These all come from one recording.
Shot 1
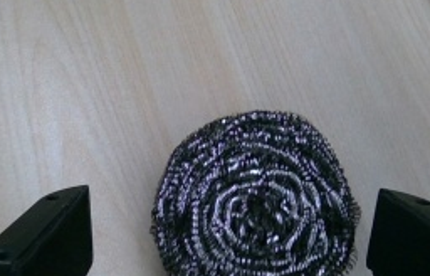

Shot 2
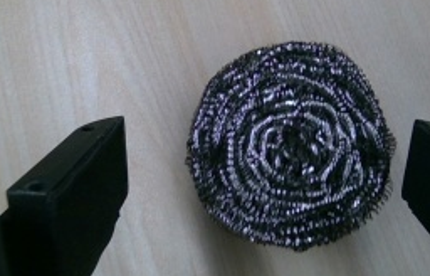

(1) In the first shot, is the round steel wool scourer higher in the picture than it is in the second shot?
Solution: no
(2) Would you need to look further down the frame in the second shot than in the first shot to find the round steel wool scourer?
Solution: no
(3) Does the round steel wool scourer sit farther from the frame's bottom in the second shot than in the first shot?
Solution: yes
